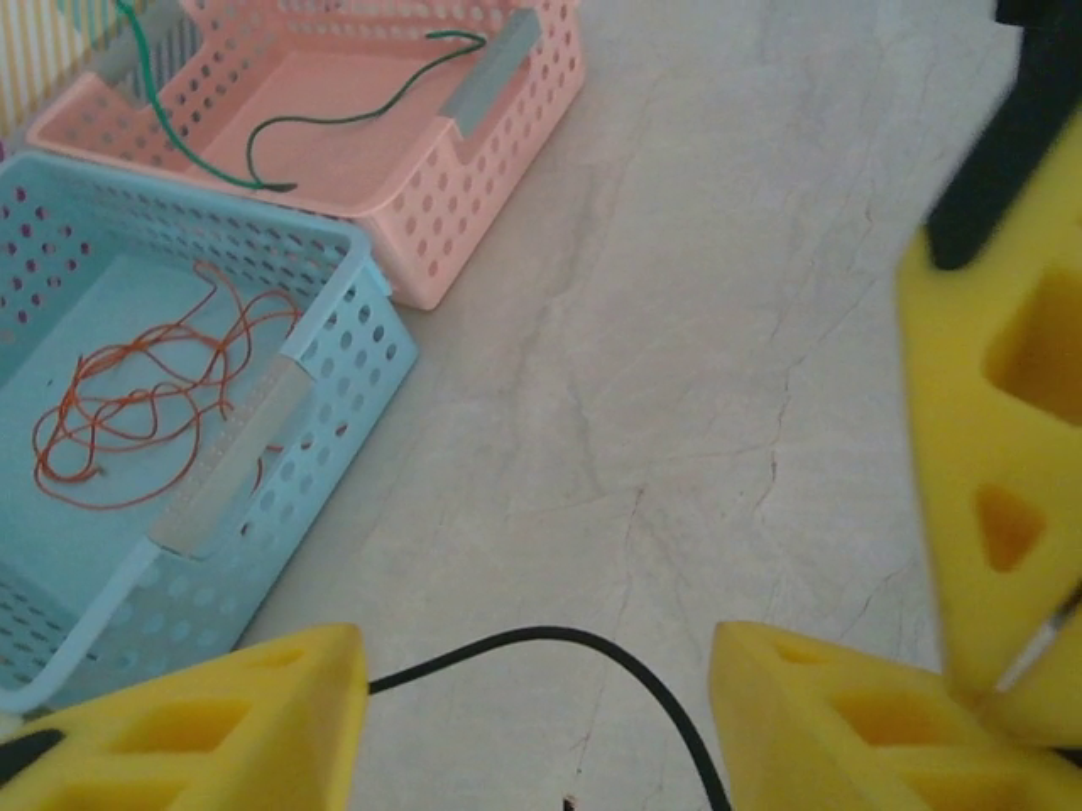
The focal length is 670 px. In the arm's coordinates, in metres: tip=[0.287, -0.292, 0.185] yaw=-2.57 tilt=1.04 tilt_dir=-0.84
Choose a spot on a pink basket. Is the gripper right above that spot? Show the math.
Pink basket: at (506, 152)
Where the gripper would land: (662, 757)
Gap right in the image ≈ -0.047 m
Gap up in the image ≈ 0.289 m
Image right, in the arm's axes = (cos(yaw), sin(yaw)) = (cos(-2.57), sin(-2.57)) = (-0.841, -0.541)
Image up, in the arm's axes = (-sin(yaw), cos(yaw)) = (0.541, -0.841)
Move = gap right × image right + gap up × image up = -0.047 × (-0.841, -0.541) + 0.289 × (0.541, -0.841) = (0.196, -0.218) m
Target = tip + move = (0.287, -0.292) + (0.196, -0.218) = (0.483, -0.510) m
Length of the move = √(0.196² + (-0.218)²) = 0.293 m
Lined up (within 0.02 m)? 0.293 ≥ 0.02, so no
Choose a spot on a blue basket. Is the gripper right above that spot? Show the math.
Blue basket: at (338, 389)
Where the gripper would land: (662, 757)
Gap right in the image ≈ -0.120 m
Gap up in the image ≈ 0.144 m
Image right, in the arm's axes = (cos(yaw), sin(yaw)) = (cos(-2.57), sin(-2.57)) = (-0.841, -0.541)
Image up, in the arm's axes = (-sin(yaw), cos(yaw)) = (0.541, -0.841)
Move = gap right × image right + gap up × image up = -0.120 × (-0.841, -0.541) + 0.144 × (0.541, -0.841) = (0.179, -0.056) m
Target = tip + move = (0.287, -0.292) + (0.179, -0.056) = (0.466, -0.348) m
Length of the move = √(0.179² + (-0.056)²) = 0.188 m
Lined up (within 0.02 m)? 0.188 ≥ 0.02, so no
